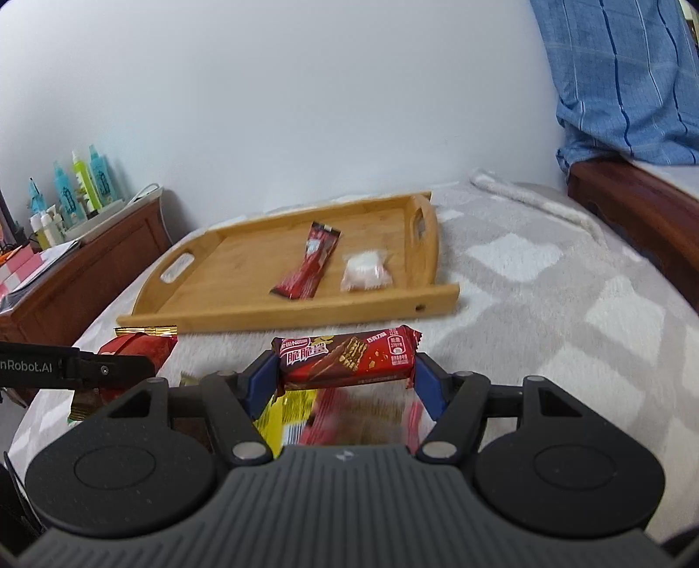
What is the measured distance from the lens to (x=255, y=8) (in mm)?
491

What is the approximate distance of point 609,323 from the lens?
0.654 ft

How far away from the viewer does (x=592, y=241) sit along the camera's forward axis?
0.29 meters

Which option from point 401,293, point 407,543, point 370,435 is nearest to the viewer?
point 407,543

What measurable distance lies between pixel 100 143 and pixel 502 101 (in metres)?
1.05

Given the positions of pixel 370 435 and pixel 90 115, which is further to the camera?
pixel 90 115

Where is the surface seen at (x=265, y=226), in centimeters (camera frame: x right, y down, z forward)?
(-12.9, -8.2, 50.5)

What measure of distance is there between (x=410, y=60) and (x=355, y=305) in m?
0.53

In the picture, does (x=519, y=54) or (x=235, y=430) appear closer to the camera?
(x=235, y=430)

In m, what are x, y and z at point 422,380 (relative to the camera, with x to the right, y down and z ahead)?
(0.029, 0.040, 0.118)

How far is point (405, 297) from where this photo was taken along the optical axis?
24.5 centimetres

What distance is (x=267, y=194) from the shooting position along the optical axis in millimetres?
727

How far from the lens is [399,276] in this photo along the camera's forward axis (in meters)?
0.30

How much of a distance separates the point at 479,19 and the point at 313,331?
0.65m

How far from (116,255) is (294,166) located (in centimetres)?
43.9

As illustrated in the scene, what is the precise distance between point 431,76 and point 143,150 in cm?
73.0

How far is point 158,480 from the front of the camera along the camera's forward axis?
0.04m

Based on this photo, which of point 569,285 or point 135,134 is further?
point 135,134

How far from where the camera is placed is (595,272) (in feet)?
0.83

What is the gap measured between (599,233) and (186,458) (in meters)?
0.42

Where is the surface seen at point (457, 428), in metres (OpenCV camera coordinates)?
(0.025, 0.034, 0.064)

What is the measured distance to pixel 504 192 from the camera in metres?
0.47

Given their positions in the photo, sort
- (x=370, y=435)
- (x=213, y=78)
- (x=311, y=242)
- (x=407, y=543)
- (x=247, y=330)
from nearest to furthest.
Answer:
(x=407, y=543) → (x=370, y=435) → (x=247, y=330) → (x=311, y=242) → (x=213, y=78)
